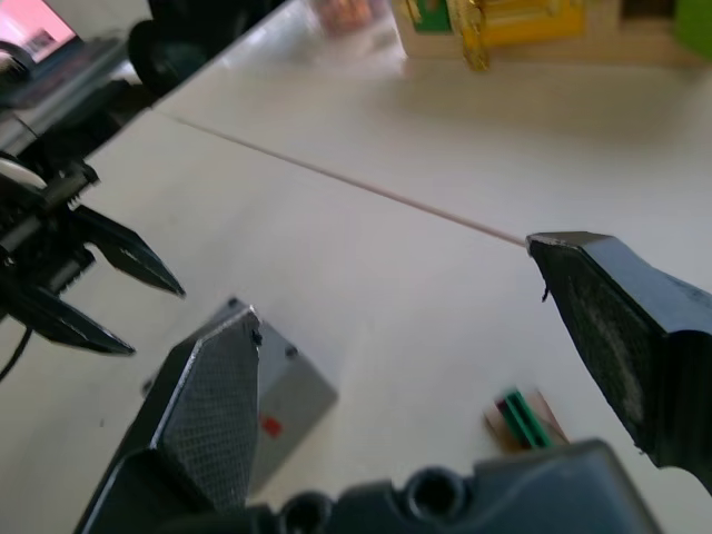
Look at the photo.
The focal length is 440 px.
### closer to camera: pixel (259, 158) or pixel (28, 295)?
pixel (28, 295)

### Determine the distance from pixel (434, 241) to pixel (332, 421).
13.6 centimeters

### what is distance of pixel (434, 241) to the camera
29.7 centimeters

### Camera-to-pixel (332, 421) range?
22.8 centimeters

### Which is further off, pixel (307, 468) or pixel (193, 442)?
pixel (307, 468)

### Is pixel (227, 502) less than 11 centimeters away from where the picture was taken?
yes

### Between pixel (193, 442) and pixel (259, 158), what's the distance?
40.6 centimeters

